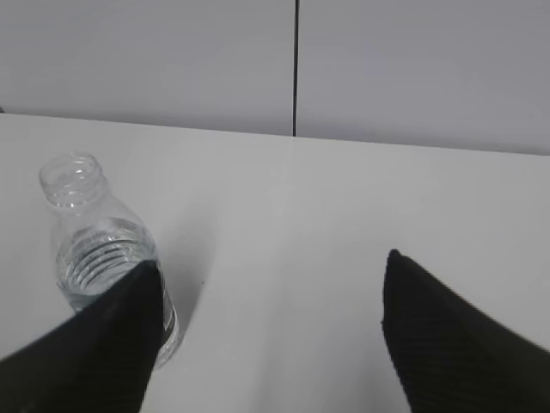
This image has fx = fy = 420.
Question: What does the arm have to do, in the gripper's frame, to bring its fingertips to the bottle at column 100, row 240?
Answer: left: 96 millimeters, down: 52 millimeters, forward: 111 millimeters

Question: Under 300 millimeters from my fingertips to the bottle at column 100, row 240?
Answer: yes

